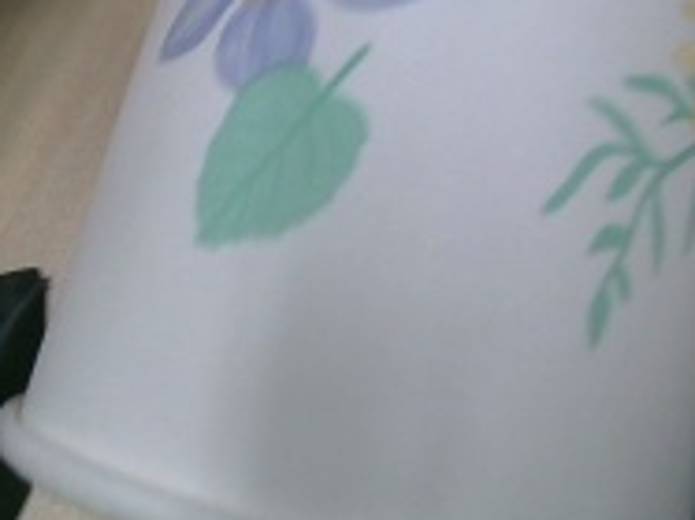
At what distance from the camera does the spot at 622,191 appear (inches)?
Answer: Around 2.2 in
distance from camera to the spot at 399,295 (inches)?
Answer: Around 2.0 in
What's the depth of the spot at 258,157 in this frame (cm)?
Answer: Around 5.5 cm
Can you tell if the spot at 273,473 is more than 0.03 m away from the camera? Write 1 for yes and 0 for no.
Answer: 1
